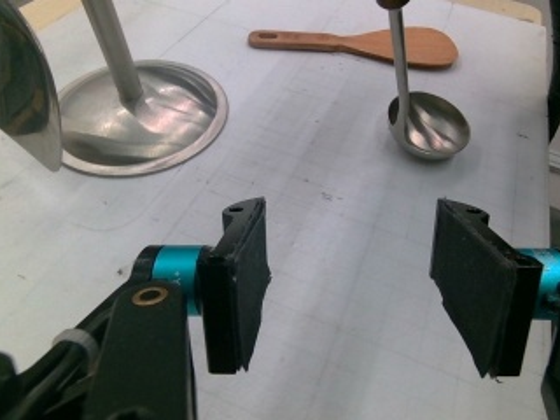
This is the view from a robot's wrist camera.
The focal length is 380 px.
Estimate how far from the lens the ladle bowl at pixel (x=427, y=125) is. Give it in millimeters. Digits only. 306
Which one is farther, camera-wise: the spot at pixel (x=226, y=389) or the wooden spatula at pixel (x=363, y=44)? wooden spatula at pixel (x=363, y=44)
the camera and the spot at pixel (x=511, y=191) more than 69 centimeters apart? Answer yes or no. No.
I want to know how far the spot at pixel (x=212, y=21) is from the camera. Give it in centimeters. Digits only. 42.6
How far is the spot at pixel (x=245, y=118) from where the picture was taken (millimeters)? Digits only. 332
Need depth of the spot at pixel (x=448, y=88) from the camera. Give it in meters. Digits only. 0.365
